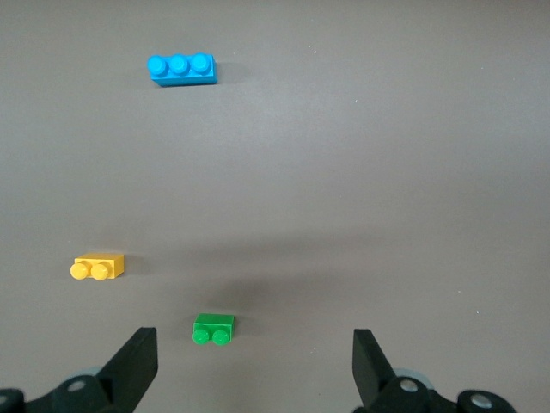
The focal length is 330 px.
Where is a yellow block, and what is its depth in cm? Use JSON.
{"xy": [101, 267], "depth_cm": 51.6}
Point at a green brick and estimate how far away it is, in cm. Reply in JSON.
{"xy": [210, 327], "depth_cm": 54.3}
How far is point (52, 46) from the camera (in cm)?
51.8
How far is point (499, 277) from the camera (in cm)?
58.9
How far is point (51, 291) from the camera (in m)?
0.569
